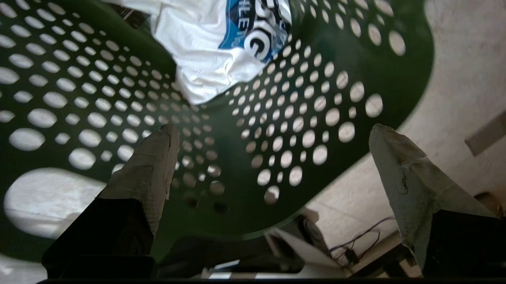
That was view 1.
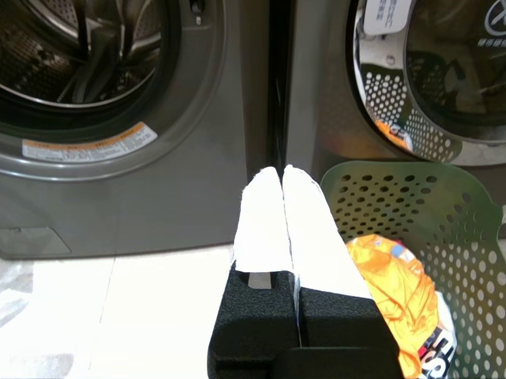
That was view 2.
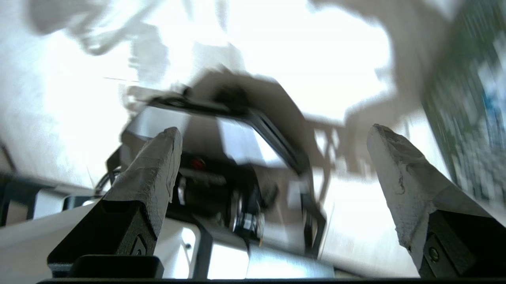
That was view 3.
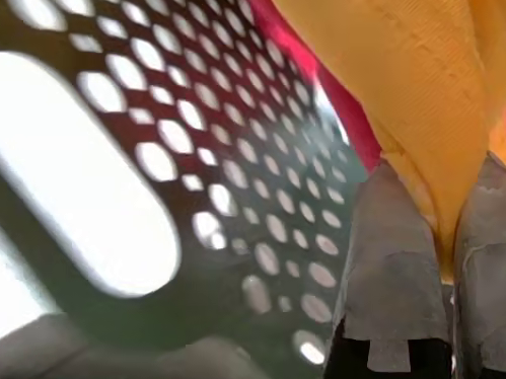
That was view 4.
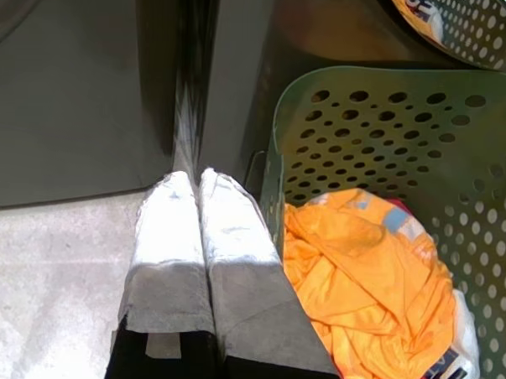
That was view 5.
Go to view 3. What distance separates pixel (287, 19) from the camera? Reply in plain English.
Approximately 62.2 centimetres.
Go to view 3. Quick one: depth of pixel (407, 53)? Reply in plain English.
Close to 57.8 centimetres.
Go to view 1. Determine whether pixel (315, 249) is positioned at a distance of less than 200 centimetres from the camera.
yep
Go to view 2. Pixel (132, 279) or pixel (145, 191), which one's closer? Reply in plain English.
Pixel (145, 191).
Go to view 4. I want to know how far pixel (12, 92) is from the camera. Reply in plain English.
Somewhere near 60.8 centimetres.
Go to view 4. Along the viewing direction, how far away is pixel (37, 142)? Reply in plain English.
Roughly 62.5 centimetres.
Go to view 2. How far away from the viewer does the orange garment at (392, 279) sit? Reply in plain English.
It's 67.2 centimetres away.
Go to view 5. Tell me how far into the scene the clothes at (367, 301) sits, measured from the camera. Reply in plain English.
Approximately 64.7 centimetres.
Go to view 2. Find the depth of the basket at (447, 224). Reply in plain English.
Roughly 68.9 centimetres from the viewpoint.
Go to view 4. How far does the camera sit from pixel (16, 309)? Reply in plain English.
Its depth is about 70.0 centimetres.
